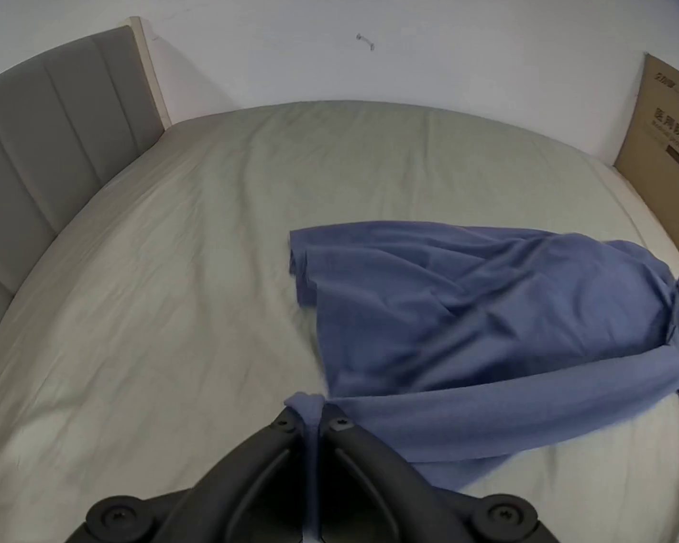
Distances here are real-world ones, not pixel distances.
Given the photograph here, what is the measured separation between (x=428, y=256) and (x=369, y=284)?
6.1 cm

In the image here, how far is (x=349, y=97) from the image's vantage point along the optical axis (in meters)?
0.63

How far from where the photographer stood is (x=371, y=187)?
327 millimetres

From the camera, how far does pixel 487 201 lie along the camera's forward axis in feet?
1.04

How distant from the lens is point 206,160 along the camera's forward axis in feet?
1.32

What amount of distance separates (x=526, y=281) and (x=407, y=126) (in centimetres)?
40.4

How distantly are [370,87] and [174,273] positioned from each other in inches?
25.74

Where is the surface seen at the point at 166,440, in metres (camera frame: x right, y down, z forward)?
(-0.118, 0.116, 0.136)

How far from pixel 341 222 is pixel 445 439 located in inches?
8.60

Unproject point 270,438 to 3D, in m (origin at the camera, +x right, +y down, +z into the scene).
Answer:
(-0.022, 0.054, 0.075)

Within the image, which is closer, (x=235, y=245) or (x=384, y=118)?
(x=235, y=245)

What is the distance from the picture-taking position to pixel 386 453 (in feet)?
0.22

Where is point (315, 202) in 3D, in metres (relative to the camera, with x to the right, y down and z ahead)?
(-0.026, -0.078, 0.303)

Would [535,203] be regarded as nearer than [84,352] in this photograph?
No

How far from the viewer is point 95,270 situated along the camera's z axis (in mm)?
243

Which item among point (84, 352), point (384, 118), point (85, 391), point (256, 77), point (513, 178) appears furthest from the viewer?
point (256, 77)

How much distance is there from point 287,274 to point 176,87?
2.498ft

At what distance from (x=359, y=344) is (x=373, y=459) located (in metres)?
0.12

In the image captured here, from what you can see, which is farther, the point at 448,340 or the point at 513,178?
the point at 513,178

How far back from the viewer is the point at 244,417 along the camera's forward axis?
0.504ft

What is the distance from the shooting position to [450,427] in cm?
12.5

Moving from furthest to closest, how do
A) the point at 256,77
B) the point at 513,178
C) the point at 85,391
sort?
1. the point at 256,77
2. the point at 513,178
3. the point at 85,391

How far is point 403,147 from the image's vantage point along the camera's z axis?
1.353 feet
